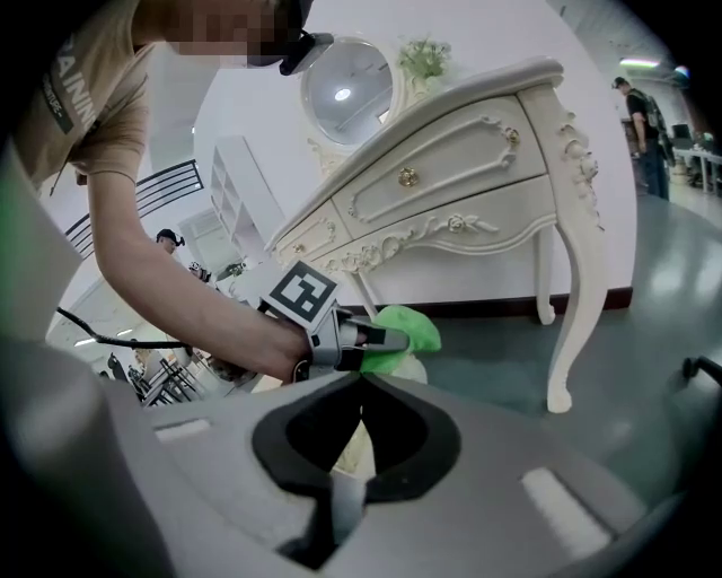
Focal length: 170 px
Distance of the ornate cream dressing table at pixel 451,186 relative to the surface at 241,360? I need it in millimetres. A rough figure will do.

approx. 356 millimetres

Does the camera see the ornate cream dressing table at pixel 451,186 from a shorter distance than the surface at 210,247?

yep

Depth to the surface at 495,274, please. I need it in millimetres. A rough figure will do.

approx. 626 millimetres

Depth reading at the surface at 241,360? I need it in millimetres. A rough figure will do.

approx. 148 millimetres

